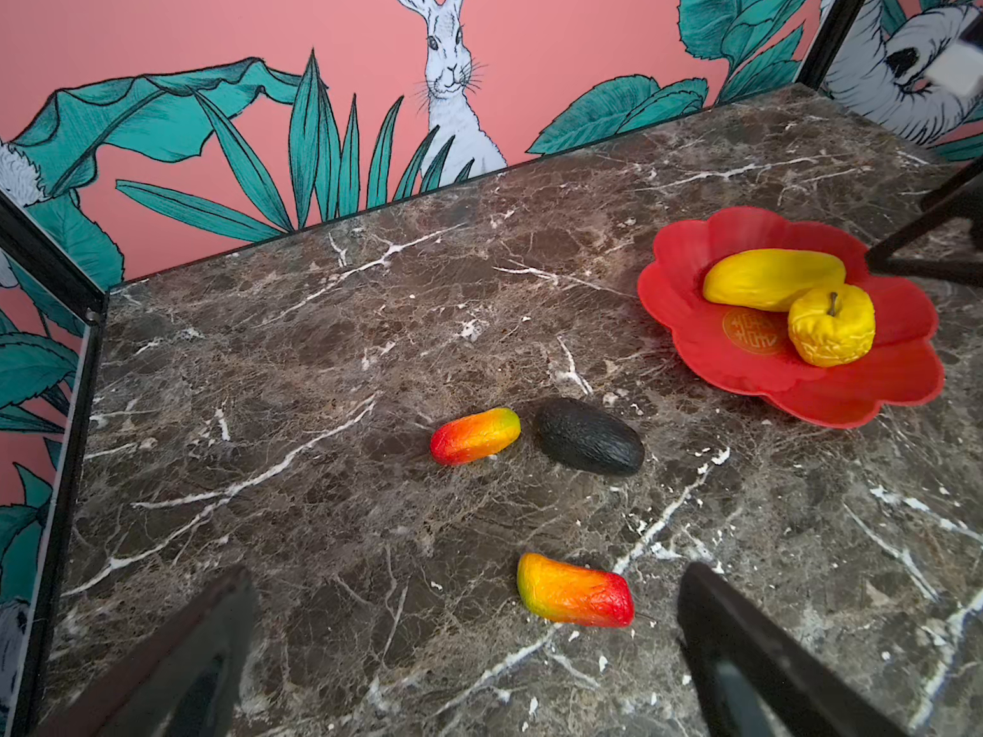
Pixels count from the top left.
Q1. Estimate how much forward motion is left before the fingertips draw level with the fruit bowl @ x=733, y=345. Reply in plain English.
A1. 32.3 cm forward.

Q2. sideways offset the fruit bowl @ x=733, y=345 vs gripper
Reply in plain English.
A2. Looks like 27.6 cm right.

